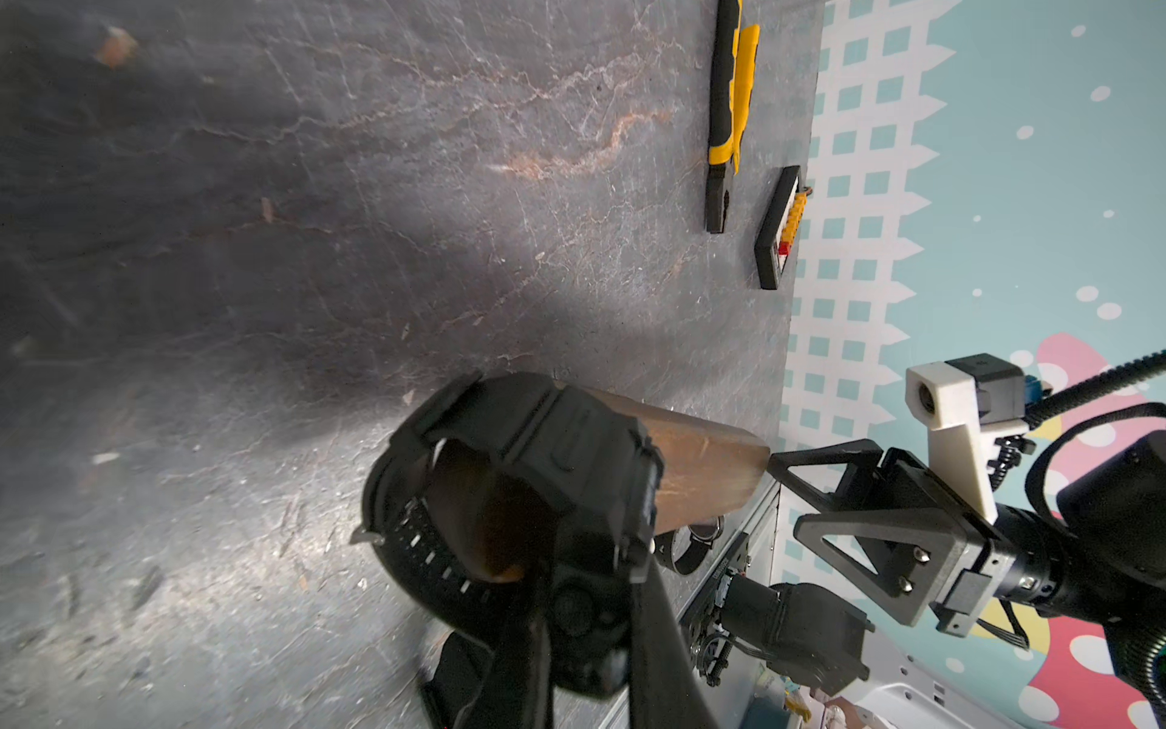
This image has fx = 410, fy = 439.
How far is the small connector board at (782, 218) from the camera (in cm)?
50.3
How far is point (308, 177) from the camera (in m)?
0.124
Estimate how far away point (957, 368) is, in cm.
24.6
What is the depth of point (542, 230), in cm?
20.4
